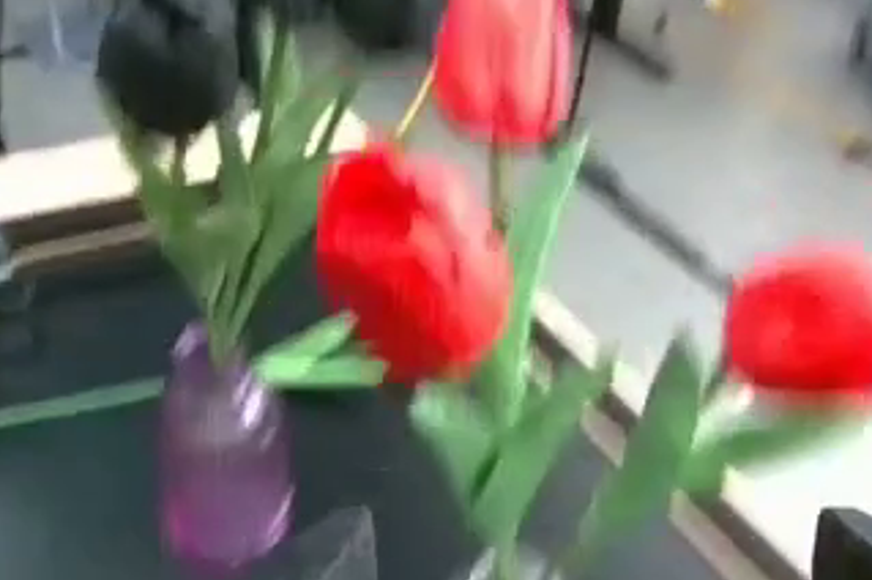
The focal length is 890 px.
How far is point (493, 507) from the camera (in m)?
0.24
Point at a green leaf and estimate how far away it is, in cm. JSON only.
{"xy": [548, 425], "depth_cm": 22.9}
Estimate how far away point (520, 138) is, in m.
0.24
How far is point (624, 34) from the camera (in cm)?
333.5
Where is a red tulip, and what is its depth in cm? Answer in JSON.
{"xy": [504, 47], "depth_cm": 23.5}
